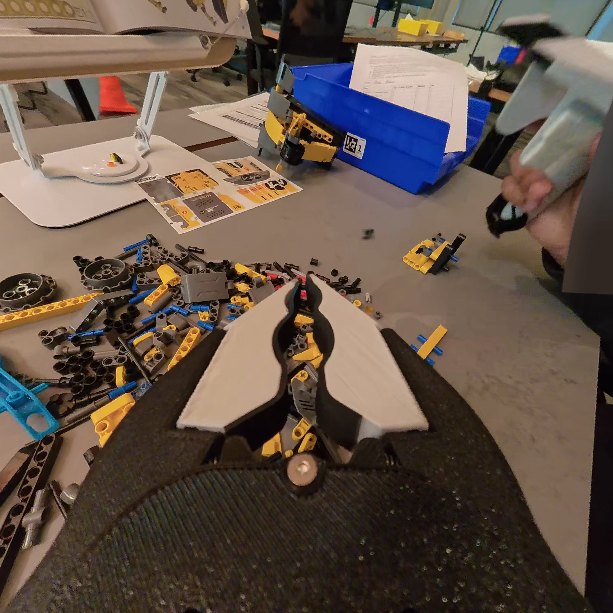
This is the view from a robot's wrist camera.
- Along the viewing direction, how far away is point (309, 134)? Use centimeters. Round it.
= 40
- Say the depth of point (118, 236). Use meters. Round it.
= 0.27
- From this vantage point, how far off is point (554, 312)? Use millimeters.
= 287
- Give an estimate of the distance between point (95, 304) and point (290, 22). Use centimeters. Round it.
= 210
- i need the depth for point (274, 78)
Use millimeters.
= 1821
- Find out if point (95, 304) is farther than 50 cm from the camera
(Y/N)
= N
